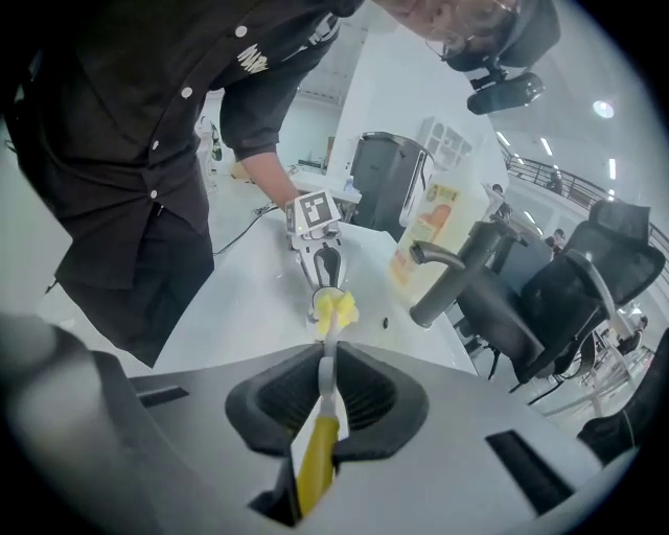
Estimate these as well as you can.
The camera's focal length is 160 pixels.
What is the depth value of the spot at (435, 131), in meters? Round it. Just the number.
1.74
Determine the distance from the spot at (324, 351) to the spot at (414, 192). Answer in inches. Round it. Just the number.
66
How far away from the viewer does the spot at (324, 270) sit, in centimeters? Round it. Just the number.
31
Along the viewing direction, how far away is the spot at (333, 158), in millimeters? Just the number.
1498
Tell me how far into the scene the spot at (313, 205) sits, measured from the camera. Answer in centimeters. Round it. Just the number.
23
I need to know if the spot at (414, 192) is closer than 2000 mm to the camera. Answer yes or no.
Yes.
